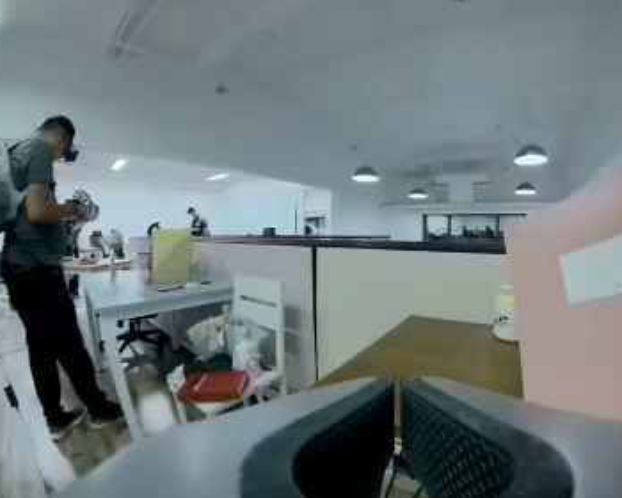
Question: Depth to the surface at (x=349, y=356), please. Use m.
Answer: about 1.161m

Question: Depth to the surface at (x=436, y=68), please. Use m.
Answer: about 2.990m

Question: Depth to the surface at (x=539, y=91), please. Use m.
Answer: about 2.703m

Question: Depth to the surface at (x=571, y=331), please. Use m.
Answer: about 0.189m

Question: Depth to the surface at (x=430, y=338), please. Use m.
Answer: about 0.722m

Question: Depth to the surface at (x=464, y=466), please. Use m.
Answer: about 0.059m

Question: What is the depth value of the surface at (x=592, y=246) in m?
Answer: about 0.175m

